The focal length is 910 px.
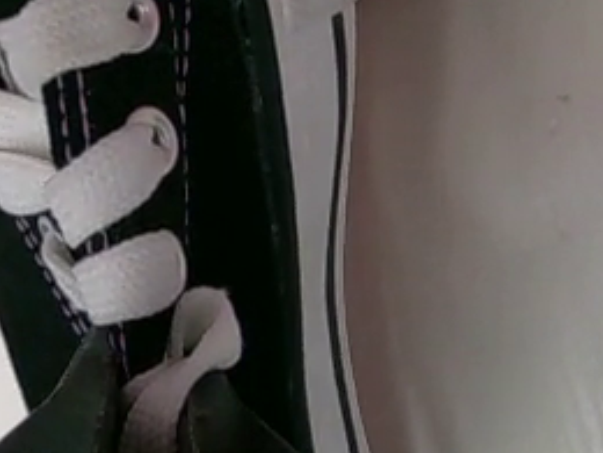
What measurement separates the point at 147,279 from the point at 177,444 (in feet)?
0.097

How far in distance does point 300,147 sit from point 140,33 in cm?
3.0

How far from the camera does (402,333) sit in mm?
203

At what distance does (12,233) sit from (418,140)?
0.091m

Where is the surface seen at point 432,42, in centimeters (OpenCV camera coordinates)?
(2.7, -3.8, 19.7)

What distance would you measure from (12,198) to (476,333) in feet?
0.334

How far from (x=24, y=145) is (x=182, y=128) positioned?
26mm

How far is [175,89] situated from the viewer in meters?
0.135

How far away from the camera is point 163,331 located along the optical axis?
13.5 cm

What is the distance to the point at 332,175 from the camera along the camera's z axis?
0.500 feet

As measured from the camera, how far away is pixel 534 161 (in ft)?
0.623

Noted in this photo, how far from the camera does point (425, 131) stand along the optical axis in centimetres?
19.9

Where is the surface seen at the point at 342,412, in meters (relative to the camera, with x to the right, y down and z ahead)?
(0.007, 0.033, 0.164)

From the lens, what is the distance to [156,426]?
0.114 meters

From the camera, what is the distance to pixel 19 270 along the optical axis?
0.151 metres

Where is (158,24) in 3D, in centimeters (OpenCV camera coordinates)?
(-2.1, -3.0, 13.3)

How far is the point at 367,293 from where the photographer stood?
0.674ft
